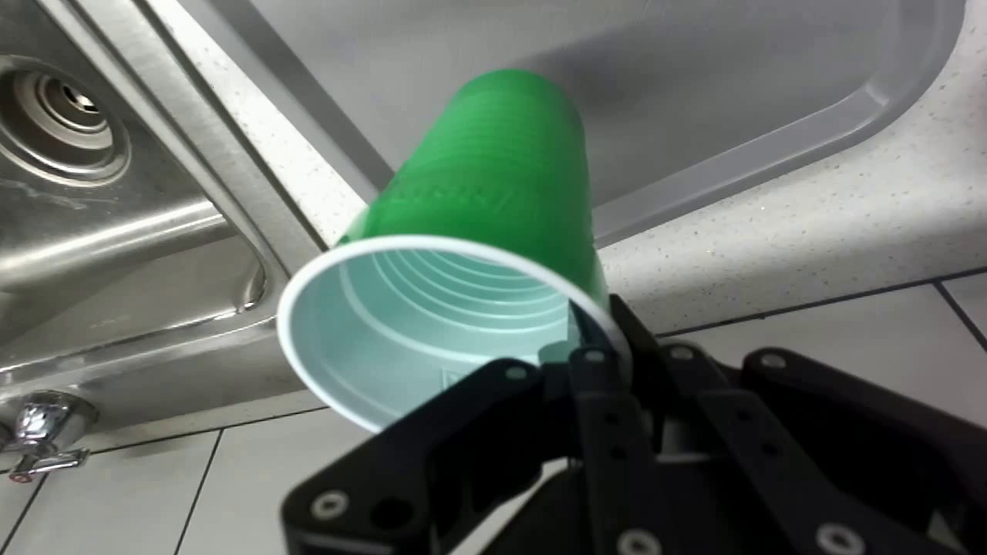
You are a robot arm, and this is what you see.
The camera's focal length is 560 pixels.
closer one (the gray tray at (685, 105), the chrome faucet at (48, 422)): The gray tray.
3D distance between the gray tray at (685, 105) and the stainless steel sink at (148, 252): 46.4 cm.
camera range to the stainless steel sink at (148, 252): 50.2 cm.
